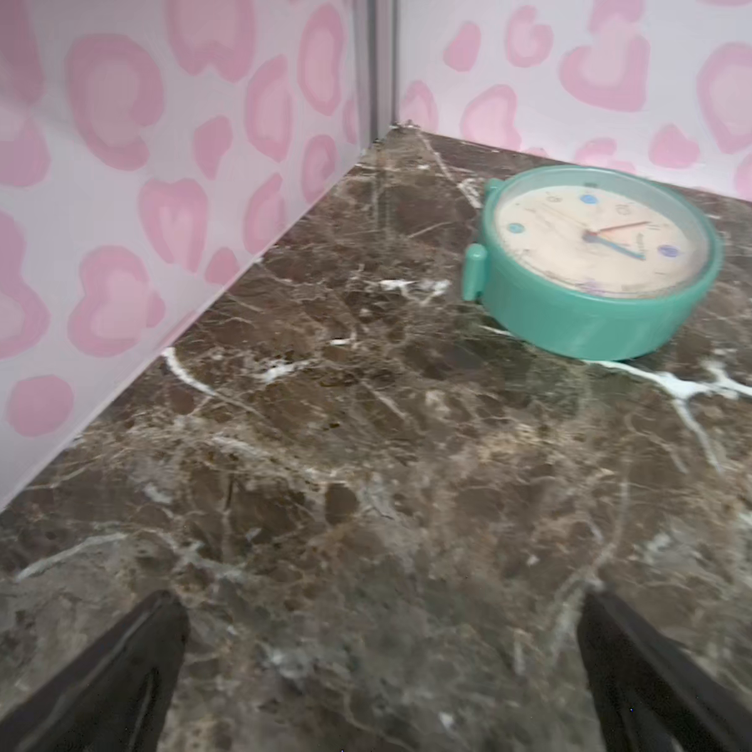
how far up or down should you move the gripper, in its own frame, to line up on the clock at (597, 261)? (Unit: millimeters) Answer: Up by 39 millimeters
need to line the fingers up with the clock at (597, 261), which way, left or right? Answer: Right
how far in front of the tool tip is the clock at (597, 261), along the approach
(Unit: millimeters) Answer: 156 millimeters
